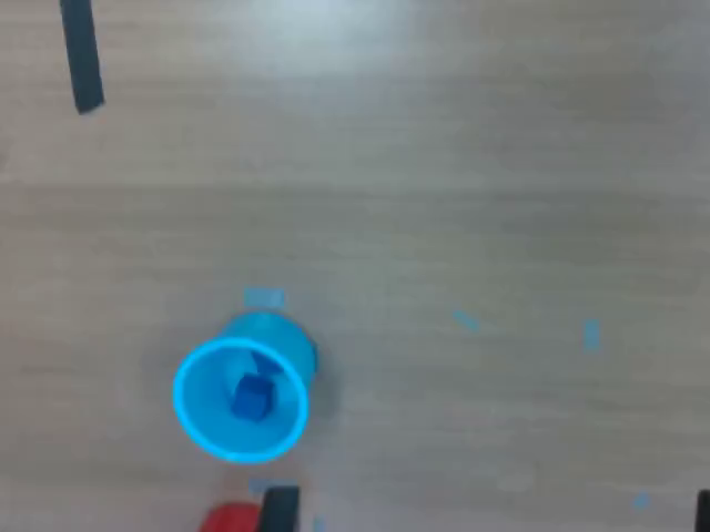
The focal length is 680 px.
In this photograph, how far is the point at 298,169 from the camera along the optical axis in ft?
1.65

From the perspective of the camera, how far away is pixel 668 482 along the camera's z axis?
54.6cm

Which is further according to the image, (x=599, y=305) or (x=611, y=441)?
(x=611, y=441)

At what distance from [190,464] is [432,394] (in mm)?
226

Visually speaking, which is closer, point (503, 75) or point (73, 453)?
point (503, 75)

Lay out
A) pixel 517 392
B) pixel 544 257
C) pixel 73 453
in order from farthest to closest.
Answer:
1. pixel 73 453
2. pixel 517 392
3. pixel 544 257

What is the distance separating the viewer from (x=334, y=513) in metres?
0.60

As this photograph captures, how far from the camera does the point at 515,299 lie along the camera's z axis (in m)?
0.51

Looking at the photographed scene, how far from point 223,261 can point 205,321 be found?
2.22 inches

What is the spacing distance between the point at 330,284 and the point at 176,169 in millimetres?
146

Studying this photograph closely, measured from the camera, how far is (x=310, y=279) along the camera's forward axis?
53.0cm

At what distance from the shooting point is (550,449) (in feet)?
1.81

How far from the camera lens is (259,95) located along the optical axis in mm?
489

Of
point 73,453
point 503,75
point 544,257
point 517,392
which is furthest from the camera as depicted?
point 73,453

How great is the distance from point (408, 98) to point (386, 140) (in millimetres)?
33

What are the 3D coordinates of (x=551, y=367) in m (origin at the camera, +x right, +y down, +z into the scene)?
(0.153, 0.077, 0.527)

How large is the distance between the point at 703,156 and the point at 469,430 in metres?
0.27

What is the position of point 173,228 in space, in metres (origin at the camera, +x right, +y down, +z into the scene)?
(-0.141, -0.031, 0.531)

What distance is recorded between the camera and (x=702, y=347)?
0.51m

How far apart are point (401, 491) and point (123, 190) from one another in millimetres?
337

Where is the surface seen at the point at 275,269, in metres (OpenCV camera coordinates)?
(-0.061, 0.001, 0.531)

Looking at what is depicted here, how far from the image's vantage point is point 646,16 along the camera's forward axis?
44.1cm

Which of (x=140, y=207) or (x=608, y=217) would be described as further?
(x=140, y=207)
